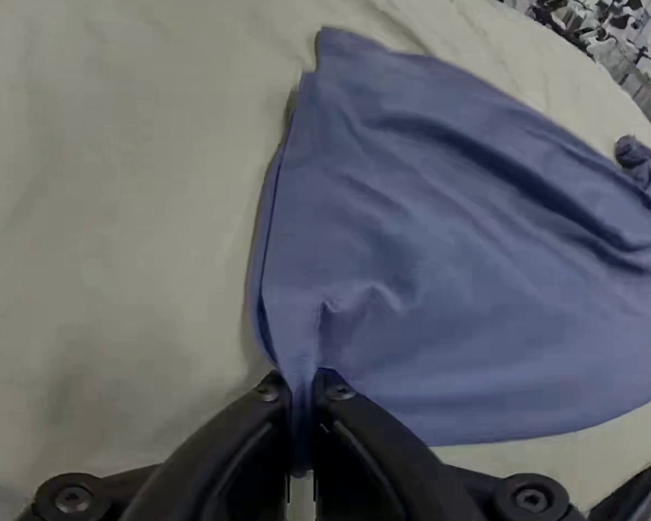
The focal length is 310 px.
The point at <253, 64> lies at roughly 7.0 inches from the camera.
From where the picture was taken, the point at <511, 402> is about 6.7 inches away.
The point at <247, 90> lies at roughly 6.7 inches from the camera.
